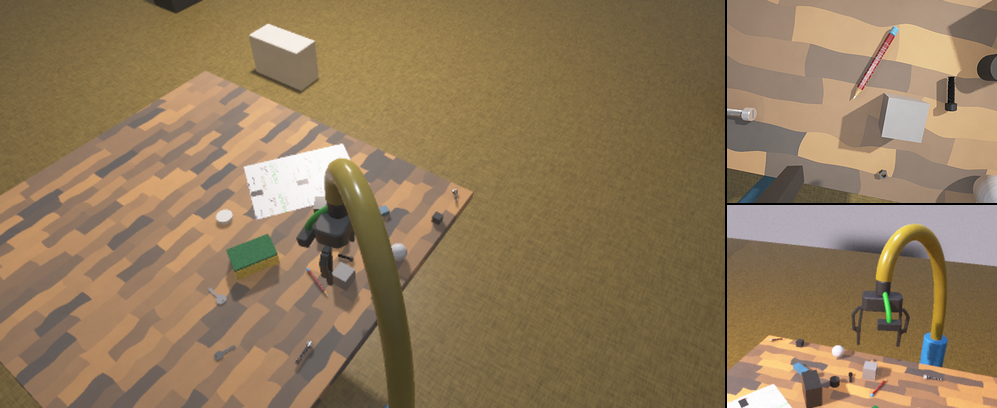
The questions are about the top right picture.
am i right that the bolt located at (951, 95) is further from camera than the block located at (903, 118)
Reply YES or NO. YES
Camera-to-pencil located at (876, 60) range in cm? 18.0 centimeters
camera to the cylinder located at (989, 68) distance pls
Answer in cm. 16.8 centimeters
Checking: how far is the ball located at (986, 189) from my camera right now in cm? 18.0 centimeters
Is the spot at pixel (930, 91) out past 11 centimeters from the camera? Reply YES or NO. YES
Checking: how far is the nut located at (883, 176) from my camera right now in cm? 20.7 centimeters
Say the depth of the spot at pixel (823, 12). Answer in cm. 18.0 centimeters
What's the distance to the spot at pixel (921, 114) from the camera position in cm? 15.6 centimeters
